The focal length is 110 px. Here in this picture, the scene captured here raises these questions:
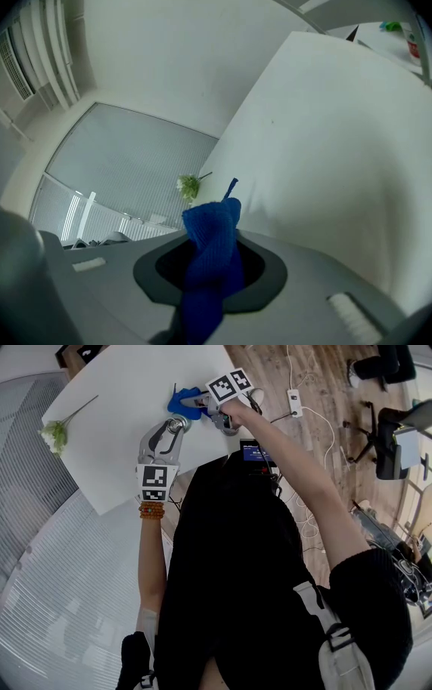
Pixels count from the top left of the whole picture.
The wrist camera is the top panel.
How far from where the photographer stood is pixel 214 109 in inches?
45.86

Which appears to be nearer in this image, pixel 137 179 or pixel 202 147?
pixel 137 179

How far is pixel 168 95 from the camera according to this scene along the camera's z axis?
1072mm

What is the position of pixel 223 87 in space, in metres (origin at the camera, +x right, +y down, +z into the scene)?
(0.076, -0.834, 0.970)

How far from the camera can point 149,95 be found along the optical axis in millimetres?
1079

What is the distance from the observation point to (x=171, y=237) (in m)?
0.077

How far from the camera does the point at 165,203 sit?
925mm

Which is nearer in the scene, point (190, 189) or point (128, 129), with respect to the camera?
point (190, 189)

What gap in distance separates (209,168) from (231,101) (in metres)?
0.927

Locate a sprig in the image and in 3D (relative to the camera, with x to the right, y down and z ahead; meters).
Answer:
(190, 184), at (-0.135, 0.065, 0.608)

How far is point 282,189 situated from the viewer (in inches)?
4.39

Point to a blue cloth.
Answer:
(212, 265)

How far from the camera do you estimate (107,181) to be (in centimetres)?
80.9

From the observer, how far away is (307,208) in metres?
0.078

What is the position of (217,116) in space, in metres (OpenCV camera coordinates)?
(0.018, -0.638, 1.231)

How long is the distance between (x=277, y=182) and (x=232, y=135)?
26.2cm

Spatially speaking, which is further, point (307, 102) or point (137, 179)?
point (137, 179)

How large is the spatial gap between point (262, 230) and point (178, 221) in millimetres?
943

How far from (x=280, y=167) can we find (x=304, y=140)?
40 millimetres
